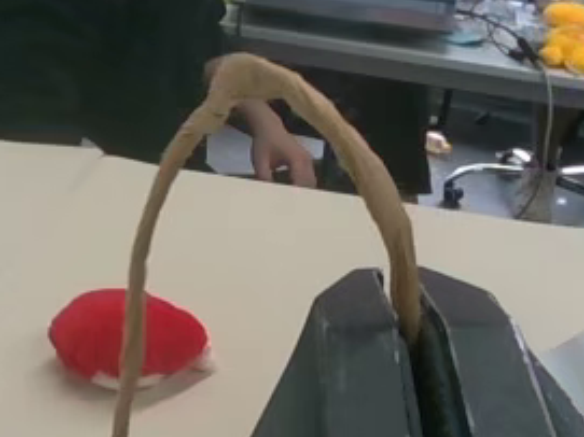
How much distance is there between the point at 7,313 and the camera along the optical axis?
0.508 meters

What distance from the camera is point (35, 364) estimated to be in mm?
466

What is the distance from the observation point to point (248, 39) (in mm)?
1275

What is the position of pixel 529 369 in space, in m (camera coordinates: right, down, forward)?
(0.020, 0.013, 0.073)

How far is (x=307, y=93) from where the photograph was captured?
10.4 centimetres

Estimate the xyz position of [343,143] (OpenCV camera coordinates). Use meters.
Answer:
(0.006, -0.009, 0.099)

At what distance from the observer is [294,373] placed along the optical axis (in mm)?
75

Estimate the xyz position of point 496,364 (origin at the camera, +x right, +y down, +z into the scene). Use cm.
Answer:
(1.8, 1.3, 7.3)

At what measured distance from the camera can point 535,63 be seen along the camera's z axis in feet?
4.000

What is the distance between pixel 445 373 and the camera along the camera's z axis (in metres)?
0.073

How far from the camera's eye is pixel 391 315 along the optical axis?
79 millimetres

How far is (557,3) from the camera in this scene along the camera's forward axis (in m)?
1.367
